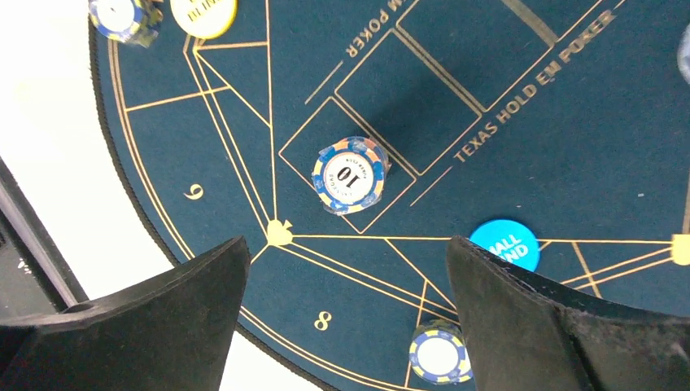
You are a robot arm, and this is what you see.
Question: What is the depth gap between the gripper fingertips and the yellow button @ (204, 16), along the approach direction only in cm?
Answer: 19.0 cm

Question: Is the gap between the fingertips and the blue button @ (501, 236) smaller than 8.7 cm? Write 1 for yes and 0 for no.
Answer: 0

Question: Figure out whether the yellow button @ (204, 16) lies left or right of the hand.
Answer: Left

